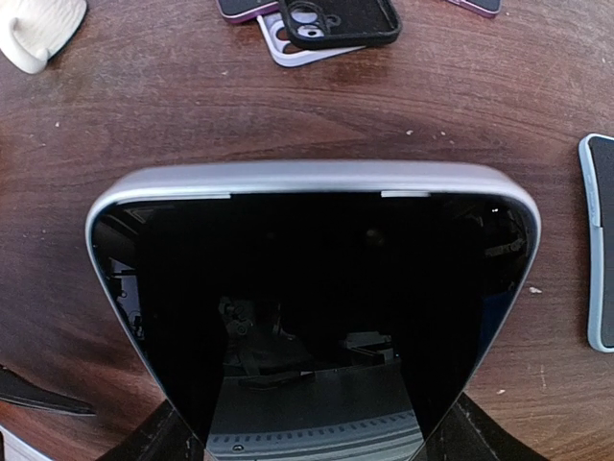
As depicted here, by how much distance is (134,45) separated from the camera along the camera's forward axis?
21.8 cm

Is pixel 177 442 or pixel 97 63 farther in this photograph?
pixel 97 63

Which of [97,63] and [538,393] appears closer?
[538,393]

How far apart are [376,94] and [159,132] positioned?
14.6 centimetres

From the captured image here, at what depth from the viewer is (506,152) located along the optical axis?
0.18 m

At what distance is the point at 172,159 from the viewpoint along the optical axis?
19.5 centimetres

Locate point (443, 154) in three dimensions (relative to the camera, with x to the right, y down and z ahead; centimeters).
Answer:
(7.9, -4.5, 18.2)

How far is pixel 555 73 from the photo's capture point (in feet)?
0.61

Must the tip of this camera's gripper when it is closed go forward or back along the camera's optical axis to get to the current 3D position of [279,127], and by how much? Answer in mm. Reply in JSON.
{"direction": "forward", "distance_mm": 100}

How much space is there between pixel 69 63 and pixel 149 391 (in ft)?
0.97

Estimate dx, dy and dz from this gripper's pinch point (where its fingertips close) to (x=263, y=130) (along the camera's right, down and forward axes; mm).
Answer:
(-31, -115, 101)

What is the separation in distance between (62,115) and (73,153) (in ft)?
0.16

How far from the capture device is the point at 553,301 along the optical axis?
161mm

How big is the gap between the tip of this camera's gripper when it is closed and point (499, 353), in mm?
129

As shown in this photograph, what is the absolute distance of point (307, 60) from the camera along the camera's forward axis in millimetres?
194

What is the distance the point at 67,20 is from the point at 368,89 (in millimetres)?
305

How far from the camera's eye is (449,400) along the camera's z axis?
0.260 ft

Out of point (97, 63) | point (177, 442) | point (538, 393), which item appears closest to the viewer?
point (177, 442)

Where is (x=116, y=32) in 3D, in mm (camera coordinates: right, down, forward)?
(-180, -181, 224)

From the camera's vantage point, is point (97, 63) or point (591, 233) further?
point (97, 63)

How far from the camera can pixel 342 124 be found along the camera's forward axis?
190 mm

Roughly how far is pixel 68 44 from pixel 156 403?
0.34 metres

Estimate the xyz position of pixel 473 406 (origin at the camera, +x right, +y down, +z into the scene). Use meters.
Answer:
(0.043, 0.047, 0.070)

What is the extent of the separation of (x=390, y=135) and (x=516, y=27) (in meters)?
0.16

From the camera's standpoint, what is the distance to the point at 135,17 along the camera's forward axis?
0.739 ft

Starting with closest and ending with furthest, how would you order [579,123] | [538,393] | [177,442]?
[177,442]
[538,393]
[579,123]

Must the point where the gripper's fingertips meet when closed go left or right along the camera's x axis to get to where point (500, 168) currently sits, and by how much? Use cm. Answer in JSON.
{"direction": "right", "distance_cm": 11.6}
